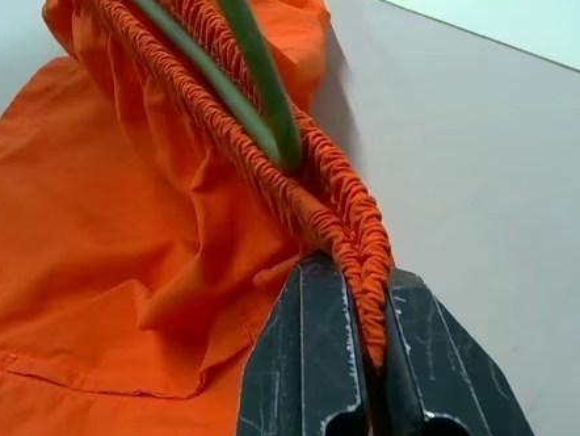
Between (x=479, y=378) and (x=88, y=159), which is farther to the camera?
(x=88, y=159)

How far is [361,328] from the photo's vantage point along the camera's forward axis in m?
0.071

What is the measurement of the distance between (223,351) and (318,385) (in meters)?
0.109

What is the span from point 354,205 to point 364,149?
0.187m

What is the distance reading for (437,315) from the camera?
0.224ft

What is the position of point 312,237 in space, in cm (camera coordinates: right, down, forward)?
(0.4, 0.3, 9.0)

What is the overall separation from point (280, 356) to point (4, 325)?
16.8 cm

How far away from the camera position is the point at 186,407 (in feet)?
0.516

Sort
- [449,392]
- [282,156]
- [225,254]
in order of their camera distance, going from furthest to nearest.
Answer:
[225,254]
[282,156]
[449,392]

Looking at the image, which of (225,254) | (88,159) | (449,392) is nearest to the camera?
(449,392)

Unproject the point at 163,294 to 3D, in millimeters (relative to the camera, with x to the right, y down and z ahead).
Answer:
(-40, 25, 169)

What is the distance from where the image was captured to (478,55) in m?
0.316

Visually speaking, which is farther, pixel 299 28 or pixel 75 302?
pixel 299 28

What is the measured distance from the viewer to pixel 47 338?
18.7cm

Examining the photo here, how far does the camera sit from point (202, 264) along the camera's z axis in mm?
160

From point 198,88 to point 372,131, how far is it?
6.77 inches

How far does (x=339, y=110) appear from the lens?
0.971ft

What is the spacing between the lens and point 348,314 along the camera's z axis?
0.225 feet

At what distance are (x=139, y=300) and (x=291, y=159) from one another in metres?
0.117

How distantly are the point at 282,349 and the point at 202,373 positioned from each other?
0.105 metres

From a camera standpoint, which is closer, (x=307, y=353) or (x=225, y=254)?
(x=307, y=353)

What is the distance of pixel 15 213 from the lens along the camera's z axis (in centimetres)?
26.1

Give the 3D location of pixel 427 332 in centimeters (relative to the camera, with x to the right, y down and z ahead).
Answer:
(1.8, 1.5, 6.6)
